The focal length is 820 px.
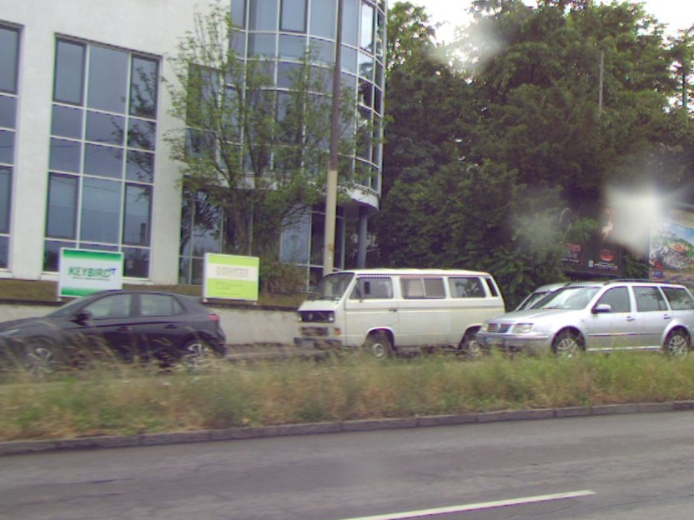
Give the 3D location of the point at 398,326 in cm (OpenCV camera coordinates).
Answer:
(106, 131, 1666)

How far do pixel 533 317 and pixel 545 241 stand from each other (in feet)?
37.7

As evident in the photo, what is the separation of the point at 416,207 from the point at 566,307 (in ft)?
52.0

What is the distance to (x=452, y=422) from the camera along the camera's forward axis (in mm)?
9758

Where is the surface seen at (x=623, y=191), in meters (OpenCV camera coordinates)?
(9.07, -2.16, 26.56)

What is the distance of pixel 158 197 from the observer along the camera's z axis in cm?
2303

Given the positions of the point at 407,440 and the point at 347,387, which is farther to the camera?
the point at 347,387

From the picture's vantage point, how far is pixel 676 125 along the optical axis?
27899 mm

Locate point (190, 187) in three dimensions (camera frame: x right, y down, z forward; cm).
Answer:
(-415, -183, 2223)

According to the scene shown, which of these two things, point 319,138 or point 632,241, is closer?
point 319,138

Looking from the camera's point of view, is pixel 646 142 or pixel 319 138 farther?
pixel 646 142

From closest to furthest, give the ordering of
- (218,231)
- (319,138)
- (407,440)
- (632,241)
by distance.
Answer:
1. (407,440)
2. (319,138)
3. (218,231)
4. (632,241)

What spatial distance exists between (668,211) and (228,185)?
1618 centimetres

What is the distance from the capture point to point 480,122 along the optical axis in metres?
31.2

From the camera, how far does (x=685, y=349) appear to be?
13036 mm

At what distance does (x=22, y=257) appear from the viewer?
21105mm

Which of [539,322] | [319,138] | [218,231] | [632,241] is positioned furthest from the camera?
[632,241]

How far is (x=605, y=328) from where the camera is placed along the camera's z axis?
507 inches

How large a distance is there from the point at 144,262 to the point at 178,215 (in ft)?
5.24

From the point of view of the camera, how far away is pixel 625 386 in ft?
37.9

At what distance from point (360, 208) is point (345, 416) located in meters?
18.8

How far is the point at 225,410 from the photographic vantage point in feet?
29.8

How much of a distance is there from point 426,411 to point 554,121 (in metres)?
17.8
